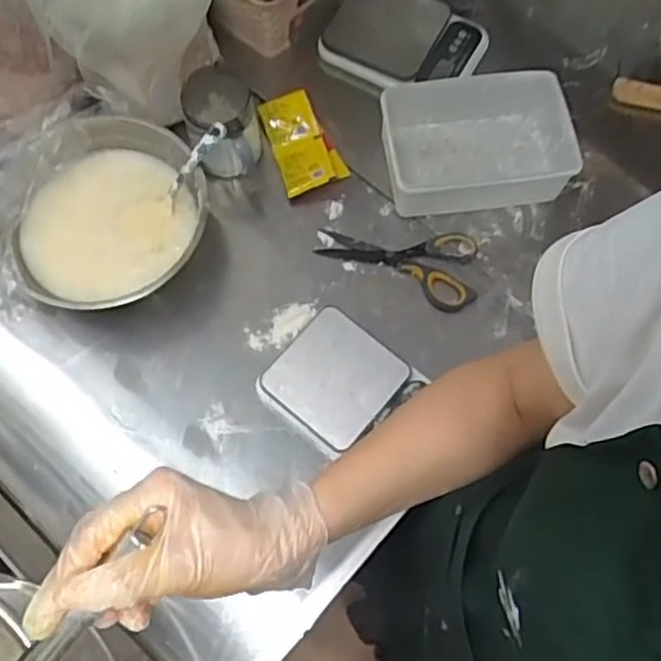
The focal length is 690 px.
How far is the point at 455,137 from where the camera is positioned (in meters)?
0.89

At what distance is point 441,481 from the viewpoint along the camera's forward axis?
471mm

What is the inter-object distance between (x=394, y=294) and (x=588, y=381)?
45.7cm

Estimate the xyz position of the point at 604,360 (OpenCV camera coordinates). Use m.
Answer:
(0.139, 0.015, 0.352)

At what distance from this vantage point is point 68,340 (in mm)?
800

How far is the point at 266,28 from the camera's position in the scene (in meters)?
0.89

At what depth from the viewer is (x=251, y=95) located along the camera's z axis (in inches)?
34.98

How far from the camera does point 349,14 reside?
93.0 cm

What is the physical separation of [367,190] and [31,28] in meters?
0.40

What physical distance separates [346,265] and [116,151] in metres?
0.31

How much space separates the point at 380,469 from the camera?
435mm

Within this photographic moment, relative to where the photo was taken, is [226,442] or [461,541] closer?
[461,541]

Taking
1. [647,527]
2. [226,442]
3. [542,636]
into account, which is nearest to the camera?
[647,527]

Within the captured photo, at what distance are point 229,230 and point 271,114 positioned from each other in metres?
0.16

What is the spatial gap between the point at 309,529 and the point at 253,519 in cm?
3.3

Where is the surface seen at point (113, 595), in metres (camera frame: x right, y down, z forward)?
(-0.108, 0.131, 0.344)

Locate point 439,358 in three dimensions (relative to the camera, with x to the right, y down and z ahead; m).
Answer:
(0.125, 0.032, 0.795)

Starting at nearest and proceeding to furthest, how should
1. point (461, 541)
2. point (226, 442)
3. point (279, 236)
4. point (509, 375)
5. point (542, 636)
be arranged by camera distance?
point (542, 636)
point (509, 375)
point (461, 541)
point (226, 442)
point (279, 236)

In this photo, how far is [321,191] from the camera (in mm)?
856

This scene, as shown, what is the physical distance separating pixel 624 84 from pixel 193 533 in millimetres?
825

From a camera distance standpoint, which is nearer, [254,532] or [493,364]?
[254,532]

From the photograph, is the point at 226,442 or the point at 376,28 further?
the point at 376,28

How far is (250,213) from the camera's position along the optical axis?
0.88 m
